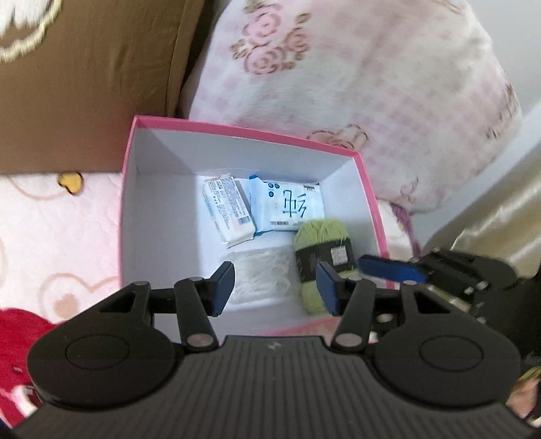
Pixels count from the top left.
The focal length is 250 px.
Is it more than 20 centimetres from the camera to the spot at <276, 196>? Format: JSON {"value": true}
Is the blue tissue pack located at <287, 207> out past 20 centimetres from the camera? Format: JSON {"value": true}
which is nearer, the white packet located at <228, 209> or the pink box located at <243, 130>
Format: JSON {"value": "pink box"}
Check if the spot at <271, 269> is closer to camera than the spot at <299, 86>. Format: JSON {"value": false}
